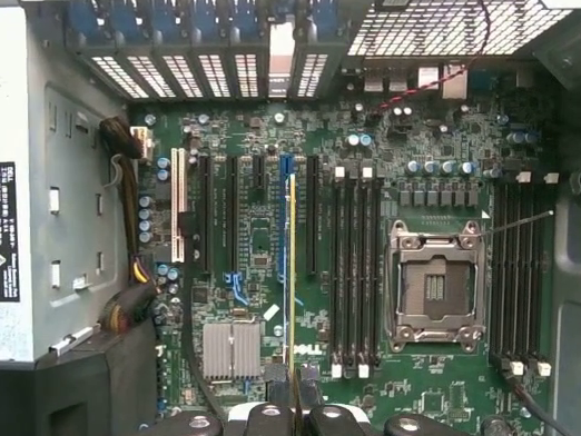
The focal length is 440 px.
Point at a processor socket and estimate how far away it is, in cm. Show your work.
Position in the image: (435, 285)
Edges: (436, 234), (436, 342)
Size in the image = 342 − 234 = 108 px
Real size ≈ 8.3 cm
Distance from the camera = focal length × real size ÷ size in the image = 440 × 8.3 ÷ 108 = 33.8 cm
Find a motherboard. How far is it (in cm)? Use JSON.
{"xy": [353, 258], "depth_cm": 33.8}
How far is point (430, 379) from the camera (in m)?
0.343
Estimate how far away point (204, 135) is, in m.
0.340
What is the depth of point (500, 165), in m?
0.333
